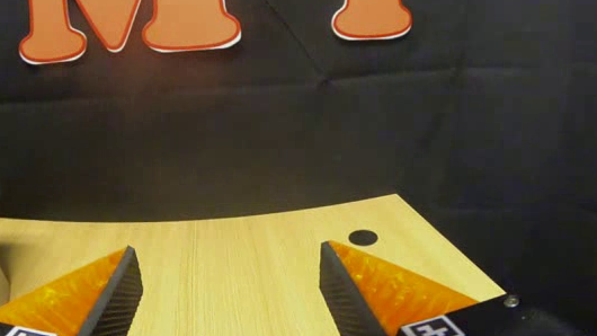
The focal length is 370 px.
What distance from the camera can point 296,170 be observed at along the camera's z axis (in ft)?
2.221

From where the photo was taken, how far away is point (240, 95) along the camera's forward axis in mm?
558

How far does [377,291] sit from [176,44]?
0.490 metres

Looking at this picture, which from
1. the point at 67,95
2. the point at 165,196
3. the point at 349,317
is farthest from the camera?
the point at 165,196

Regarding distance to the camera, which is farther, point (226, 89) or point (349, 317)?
point (226, 89)

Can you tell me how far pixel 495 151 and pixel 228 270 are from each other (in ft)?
2.199

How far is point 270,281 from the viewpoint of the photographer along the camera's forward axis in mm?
550

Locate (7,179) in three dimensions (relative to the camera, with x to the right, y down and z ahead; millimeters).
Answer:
(-545, 59, 526)

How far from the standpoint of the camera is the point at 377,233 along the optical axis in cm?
66.7

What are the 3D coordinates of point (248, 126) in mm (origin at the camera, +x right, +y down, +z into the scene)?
(-84, -78, 596)

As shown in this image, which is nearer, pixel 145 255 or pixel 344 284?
pixel 344 284

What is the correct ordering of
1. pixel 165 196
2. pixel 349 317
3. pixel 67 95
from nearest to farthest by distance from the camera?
pixel 349 317 → pixel 67 95 → pixel 165 196

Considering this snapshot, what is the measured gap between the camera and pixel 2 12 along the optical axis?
0.366 m

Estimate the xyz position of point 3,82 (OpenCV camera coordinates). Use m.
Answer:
(-0.478, -0.137, 0.427)

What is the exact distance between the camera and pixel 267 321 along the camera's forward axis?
467mm

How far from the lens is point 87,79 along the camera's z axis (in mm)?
470

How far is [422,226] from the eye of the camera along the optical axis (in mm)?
681

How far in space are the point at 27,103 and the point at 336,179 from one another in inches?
23.36

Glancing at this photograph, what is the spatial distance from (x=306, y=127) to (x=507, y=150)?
21.59 inches

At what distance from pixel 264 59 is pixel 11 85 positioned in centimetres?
42.9

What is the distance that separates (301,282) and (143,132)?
1.237ft

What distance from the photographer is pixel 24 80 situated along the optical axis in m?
0.437
